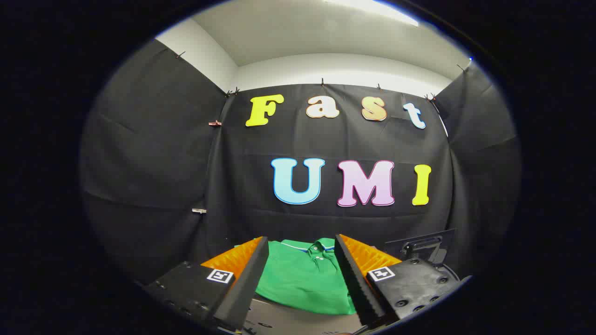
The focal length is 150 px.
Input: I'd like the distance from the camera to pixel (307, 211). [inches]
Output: 38.3in
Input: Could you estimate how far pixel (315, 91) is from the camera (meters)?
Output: 1.182m
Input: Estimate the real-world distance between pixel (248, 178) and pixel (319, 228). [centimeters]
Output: 66.4cm
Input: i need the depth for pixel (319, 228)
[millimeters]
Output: 933mm
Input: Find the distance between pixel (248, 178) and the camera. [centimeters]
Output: 111.0cm
